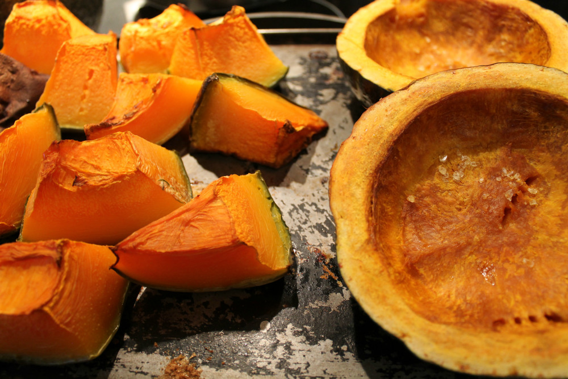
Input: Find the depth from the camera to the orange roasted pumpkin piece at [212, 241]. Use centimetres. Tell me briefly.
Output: Maybe 20.4 cm.
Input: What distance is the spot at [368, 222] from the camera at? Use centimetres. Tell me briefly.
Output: It's about 19.2 cm away.
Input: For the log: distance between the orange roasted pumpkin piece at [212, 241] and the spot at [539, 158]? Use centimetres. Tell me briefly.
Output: That's roughly 14.2 cm.
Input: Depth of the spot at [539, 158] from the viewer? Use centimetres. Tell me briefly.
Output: 22.0 cm or so.
